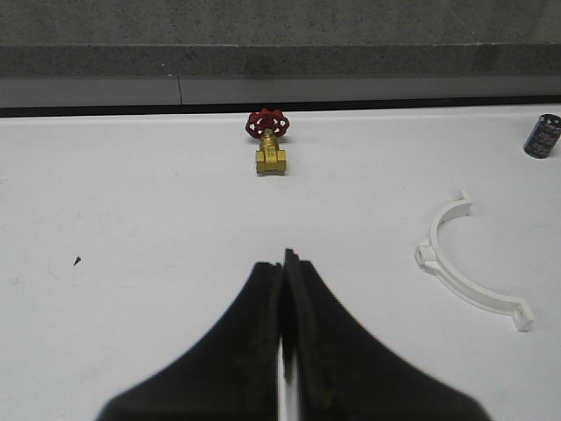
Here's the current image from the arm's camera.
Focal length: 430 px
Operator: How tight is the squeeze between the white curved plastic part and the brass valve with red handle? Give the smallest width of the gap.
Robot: approximately 0.163 m
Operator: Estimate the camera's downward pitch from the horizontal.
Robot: approximately 47°
